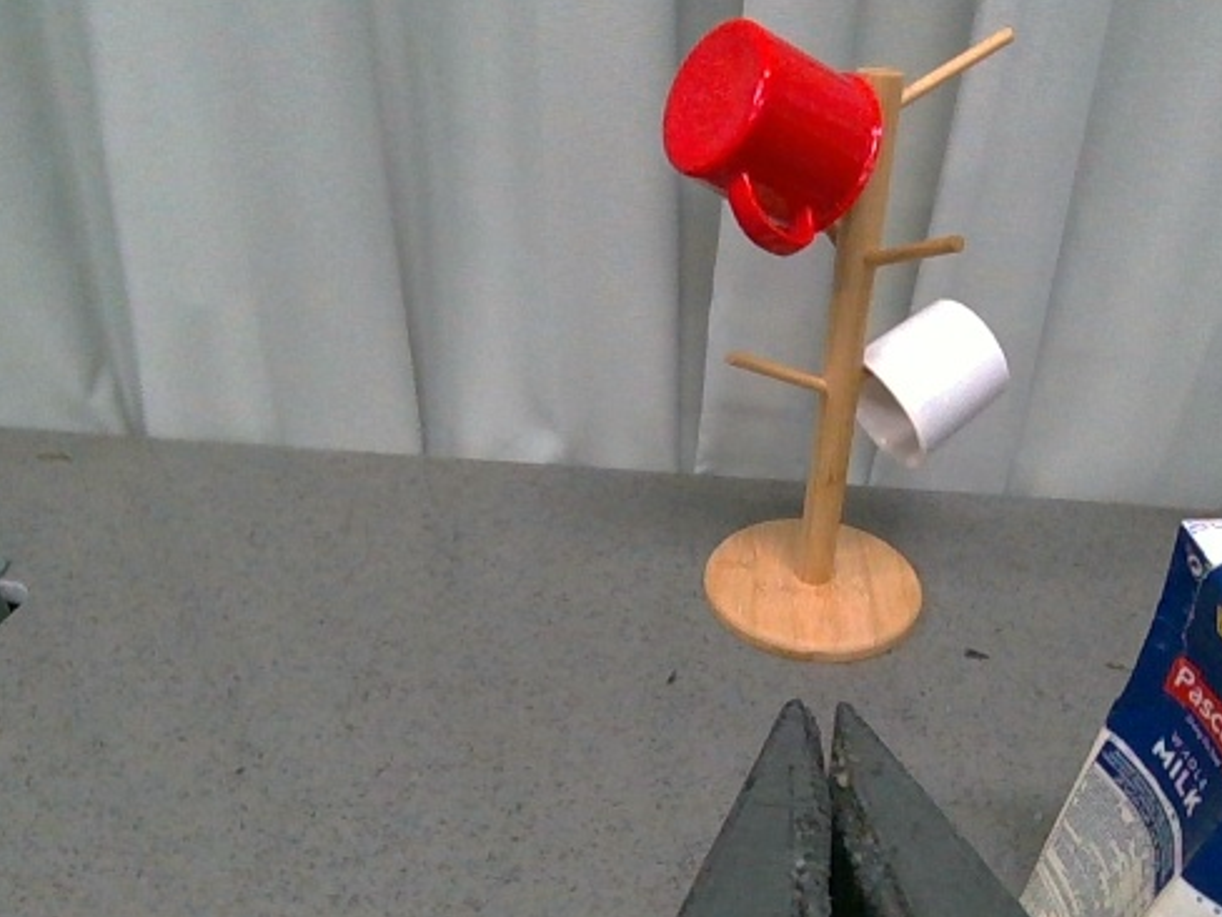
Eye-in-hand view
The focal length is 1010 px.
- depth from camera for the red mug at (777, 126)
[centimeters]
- Approximately 39.7 centimeters.
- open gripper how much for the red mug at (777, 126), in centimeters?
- Maybe 9.1 centimeters.
